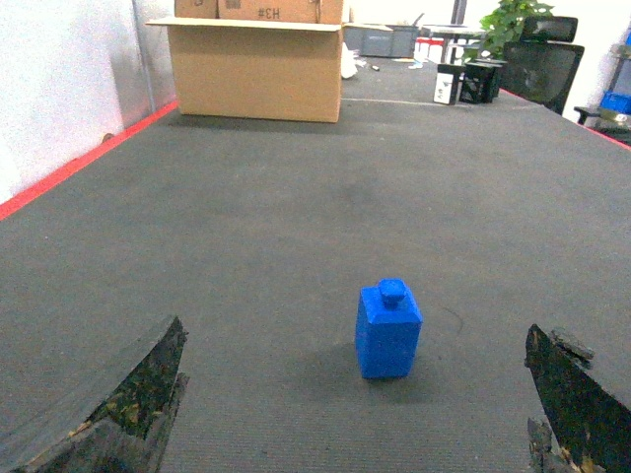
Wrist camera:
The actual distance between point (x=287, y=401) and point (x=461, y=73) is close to 149.1 cm.
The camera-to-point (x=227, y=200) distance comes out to 66.6 cm.
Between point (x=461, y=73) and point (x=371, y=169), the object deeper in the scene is point (x=461, y=73).
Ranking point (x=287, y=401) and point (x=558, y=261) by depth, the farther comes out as point (x=558, y=261).
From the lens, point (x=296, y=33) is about 100.4 cm away.
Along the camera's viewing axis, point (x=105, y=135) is 92.3 cm out.
